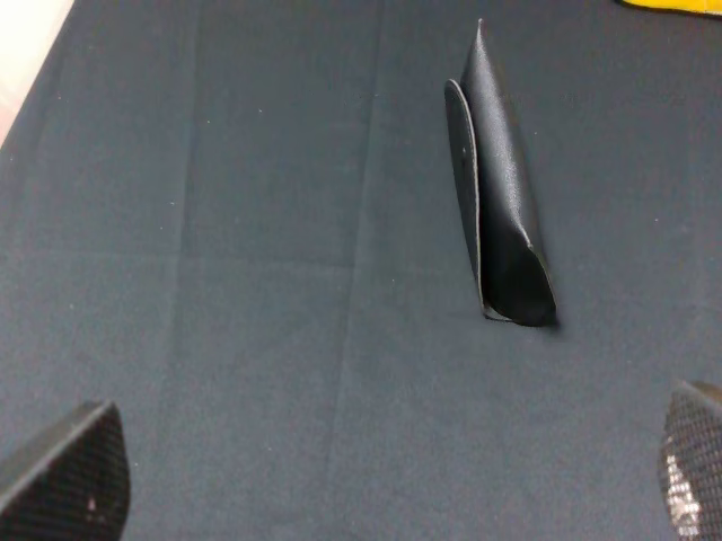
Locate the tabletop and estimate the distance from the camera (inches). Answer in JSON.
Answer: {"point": [227, 225], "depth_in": 16}
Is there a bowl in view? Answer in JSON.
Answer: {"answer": false}
